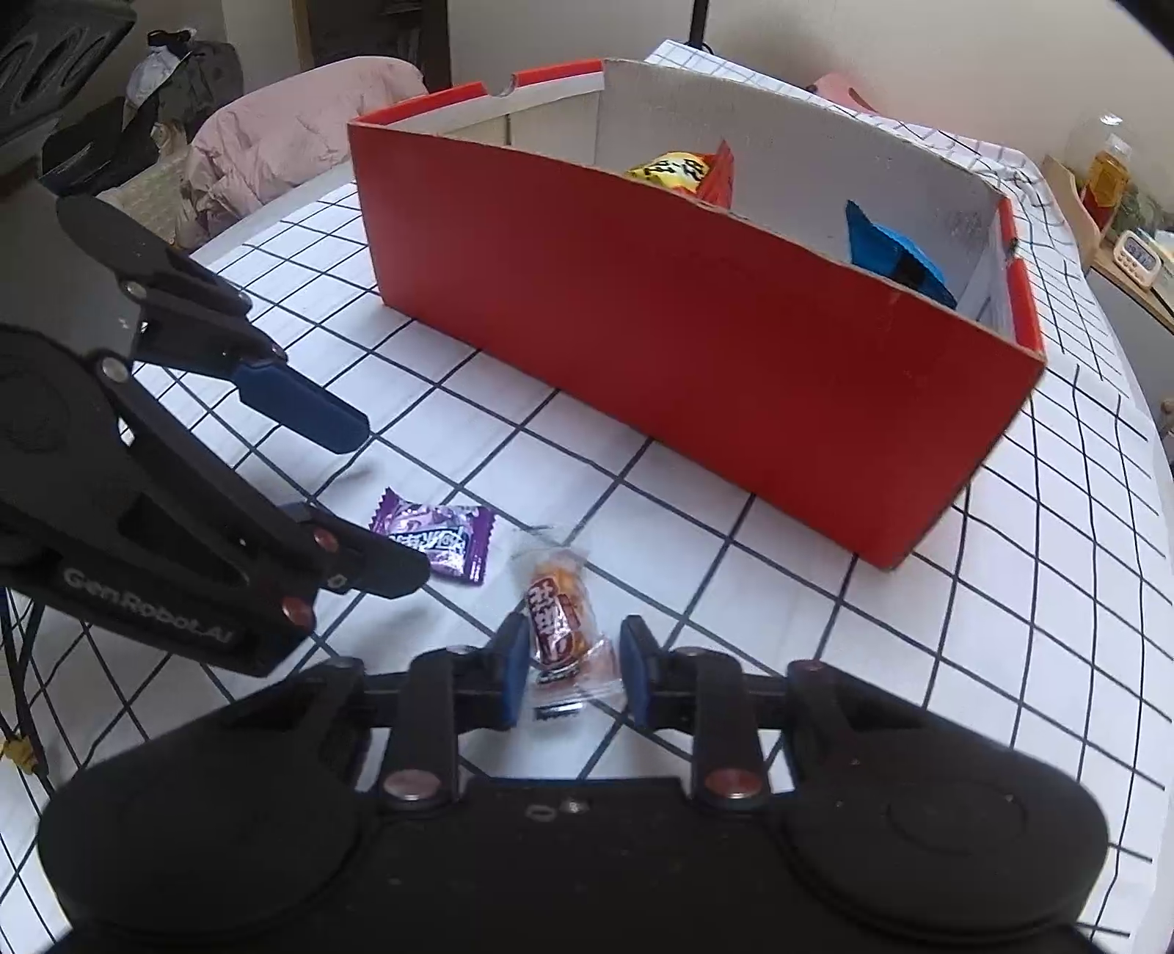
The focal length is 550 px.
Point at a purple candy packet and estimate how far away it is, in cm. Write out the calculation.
Position in the image: (441, 539)
Edge pixels: (370, 525), (489, 548)
Apparent size = √((489 - 370)² + (548 - 525)²) = 121 px
True size ≈ 4.3 cm
Distance = focal length × true size / apparent size = 550 × 4.3 / 121 = 19.5 cm
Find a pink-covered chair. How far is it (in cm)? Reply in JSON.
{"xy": [293, 124], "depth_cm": 73.3}
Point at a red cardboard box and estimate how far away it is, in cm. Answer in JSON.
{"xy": [705, 351], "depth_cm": 16.8}
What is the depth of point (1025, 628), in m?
0.170
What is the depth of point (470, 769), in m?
0.146
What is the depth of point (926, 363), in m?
0.119
